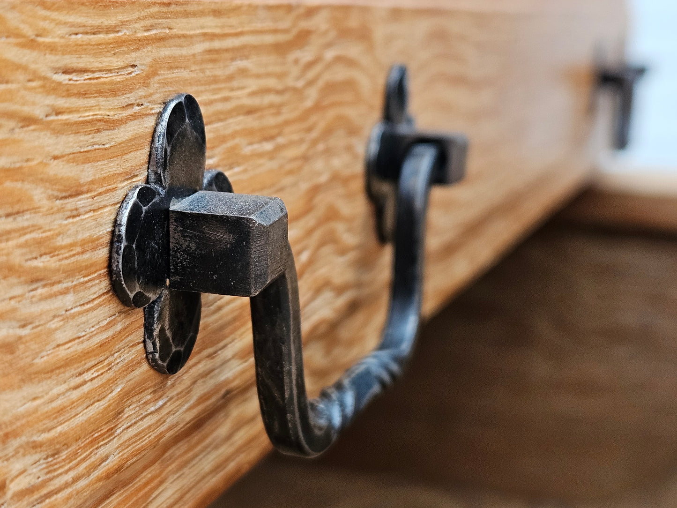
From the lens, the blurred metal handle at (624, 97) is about 58cm away.
